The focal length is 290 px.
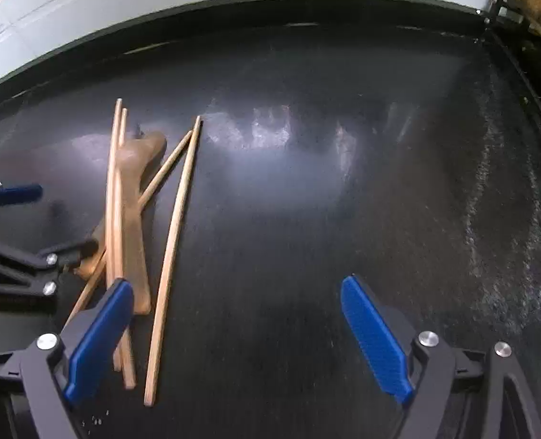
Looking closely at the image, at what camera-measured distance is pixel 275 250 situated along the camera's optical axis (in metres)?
0.20

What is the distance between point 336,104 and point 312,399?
0.24 metres

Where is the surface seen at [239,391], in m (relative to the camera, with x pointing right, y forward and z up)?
(-0.018, 0.173, -0.117)

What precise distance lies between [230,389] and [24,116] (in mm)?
431

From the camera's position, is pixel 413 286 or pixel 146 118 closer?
pixel 413 286

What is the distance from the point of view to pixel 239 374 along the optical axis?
177 mm

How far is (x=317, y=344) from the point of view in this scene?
181 millimetres

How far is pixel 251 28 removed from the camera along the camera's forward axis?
0.29 m

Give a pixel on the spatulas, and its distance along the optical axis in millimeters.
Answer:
[135,196], 213 millimeters

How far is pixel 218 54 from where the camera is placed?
0.28 metres

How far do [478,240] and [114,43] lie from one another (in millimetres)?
446

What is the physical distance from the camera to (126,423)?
16.4 cm

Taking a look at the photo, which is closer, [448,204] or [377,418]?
[377,418]

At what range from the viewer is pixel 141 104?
263 mm

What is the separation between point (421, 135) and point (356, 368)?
196mm

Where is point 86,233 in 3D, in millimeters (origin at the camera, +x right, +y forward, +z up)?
(-159, 218, -14)

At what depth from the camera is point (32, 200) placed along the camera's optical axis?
21.0 centimetres
